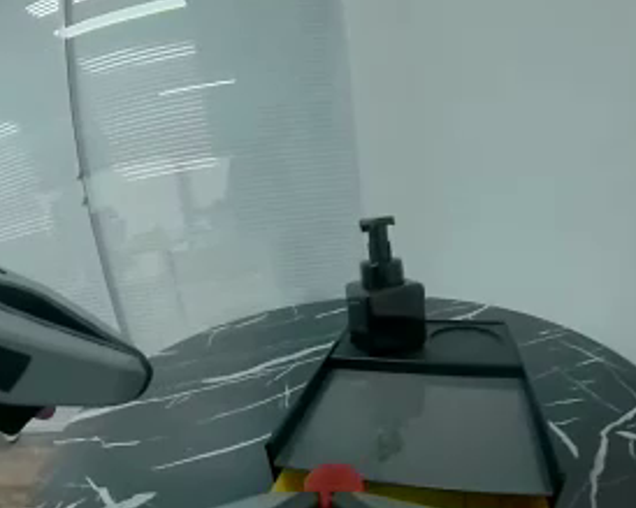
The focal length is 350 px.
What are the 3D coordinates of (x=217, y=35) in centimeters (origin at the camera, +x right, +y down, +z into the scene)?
(-38.5, -84.9, 126.4)

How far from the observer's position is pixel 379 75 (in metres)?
1.307

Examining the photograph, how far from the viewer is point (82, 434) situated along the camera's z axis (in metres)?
0.369

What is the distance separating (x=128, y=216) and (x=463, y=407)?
143.2 centimetres

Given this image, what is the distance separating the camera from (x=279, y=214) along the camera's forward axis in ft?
4.463

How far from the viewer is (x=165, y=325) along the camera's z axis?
54.73 inches

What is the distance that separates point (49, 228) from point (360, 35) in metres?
1.494

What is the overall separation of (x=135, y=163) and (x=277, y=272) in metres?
0.716

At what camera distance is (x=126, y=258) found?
53.91 inches

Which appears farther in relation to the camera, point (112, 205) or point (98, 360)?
point (112, 205)

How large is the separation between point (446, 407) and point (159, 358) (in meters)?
0.524

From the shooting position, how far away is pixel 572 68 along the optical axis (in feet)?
1.729

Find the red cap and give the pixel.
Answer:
[333, 481]

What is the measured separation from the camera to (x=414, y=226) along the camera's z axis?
1233mm

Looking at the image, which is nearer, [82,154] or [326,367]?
[326,367]

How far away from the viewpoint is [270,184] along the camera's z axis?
1.345 meters

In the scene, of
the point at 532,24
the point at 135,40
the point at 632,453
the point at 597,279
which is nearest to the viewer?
the point at 632,453

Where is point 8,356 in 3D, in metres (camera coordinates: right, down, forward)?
(-0.121, 0.034, 0.106)
